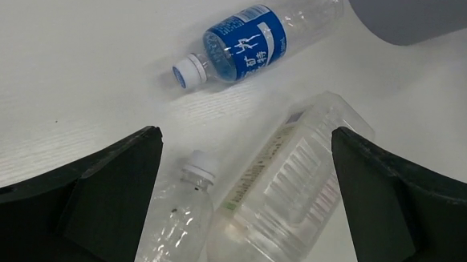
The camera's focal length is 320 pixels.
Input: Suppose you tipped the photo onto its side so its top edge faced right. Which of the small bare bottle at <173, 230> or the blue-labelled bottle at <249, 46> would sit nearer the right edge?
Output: the blue-labelled bottle
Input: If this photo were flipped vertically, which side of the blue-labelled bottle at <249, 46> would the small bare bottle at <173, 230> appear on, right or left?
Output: left
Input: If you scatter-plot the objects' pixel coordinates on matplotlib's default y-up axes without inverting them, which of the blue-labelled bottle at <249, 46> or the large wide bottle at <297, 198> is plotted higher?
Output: the large wide bottle
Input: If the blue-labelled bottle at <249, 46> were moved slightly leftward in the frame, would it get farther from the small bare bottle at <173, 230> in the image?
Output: no
